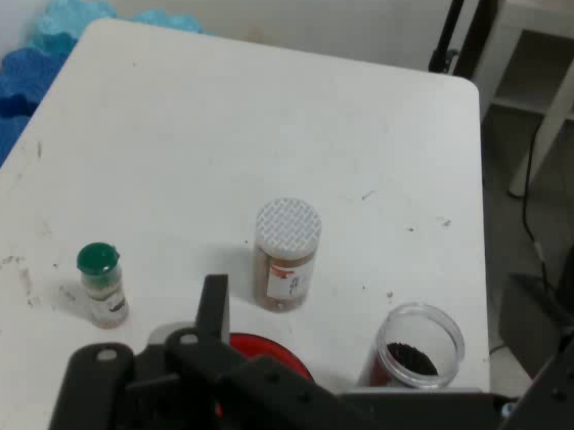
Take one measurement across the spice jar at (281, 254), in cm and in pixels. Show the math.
True span ≈ 5.9 cm
Edges: (255, 254), (315, 254)
Apparent span = 315 − 255 = 60 px
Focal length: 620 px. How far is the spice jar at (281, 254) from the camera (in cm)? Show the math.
Distance = focal length × true span / apparent span = 620 × 5.9 / 60 = 61.0 cm
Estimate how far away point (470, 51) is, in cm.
163.1
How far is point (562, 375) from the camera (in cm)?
11.5
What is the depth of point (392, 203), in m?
0.769
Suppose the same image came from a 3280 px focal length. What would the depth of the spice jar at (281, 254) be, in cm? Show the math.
Distance = focal length × true span / apparent span = 3280 × 5.9 / 60 = 322.5 cm
